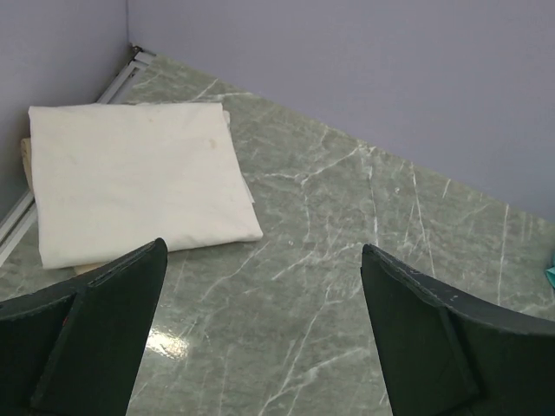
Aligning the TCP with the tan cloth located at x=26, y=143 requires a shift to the left.
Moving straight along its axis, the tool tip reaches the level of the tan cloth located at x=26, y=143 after 24.0 cm.
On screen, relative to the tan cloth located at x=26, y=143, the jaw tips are lower.
